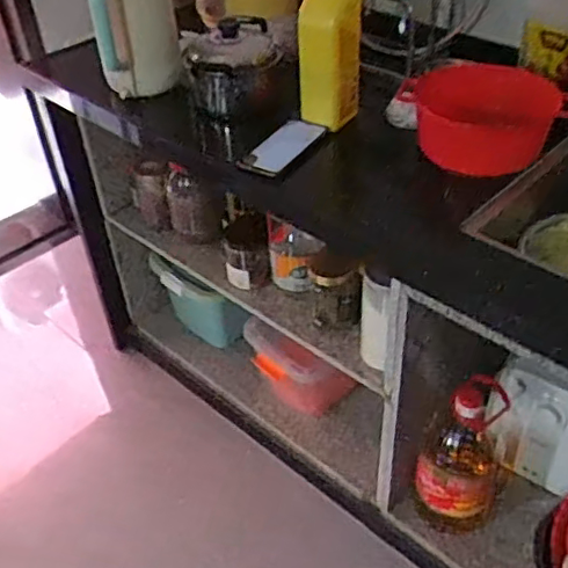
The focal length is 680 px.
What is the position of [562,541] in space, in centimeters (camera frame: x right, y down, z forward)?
(50.3, 46.5, 121.3)

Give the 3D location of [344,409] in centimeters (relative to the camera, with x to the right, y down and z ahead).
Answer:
(14.3, 29.6, 159.3)

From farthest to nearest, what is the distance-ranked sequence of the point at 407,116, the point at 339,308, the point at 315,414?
the point at 315,414
the point at 339,308
the point at 407,116

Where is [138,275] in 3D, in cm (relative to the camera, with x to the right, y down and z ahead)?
(-36.3, -2.2, 170.0)

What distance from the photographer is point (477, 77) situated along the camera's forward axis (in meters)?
1.042

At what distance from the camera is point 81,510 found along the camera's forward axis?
1532 mm

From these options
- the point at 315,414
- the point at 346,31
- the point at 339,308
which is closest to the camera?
the point at 346,31

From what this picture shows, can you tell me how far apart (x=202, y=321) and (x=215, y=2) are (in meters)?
0.759

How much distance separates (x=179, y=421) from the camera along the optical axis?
1595mm

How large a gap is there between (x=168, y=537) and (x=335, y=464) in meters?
0.398

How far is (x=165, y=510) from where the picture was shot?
150.0 cm

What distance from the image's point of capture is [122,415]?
163.2 cm

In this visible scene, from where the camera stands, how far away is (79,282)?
1.959 m

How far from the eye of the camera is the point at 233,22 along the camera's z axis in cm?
114.0

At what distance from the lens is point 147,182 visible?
1479 millimetres

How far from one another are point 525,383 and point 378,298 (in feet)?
1.203

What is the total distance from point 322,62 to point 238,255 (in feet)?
1.529

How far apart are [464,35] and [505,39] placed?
107mm

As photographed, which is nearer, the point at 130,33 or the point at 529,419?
the point at 130,33

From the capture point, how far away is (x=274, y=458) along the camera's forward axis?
5.109 feet

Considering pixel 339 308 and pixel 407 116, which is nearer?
pixel 407 116

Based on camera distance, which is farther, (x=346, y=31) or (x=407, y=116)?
(x=407, y=116)

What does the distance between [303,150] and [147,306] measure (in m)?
0.818
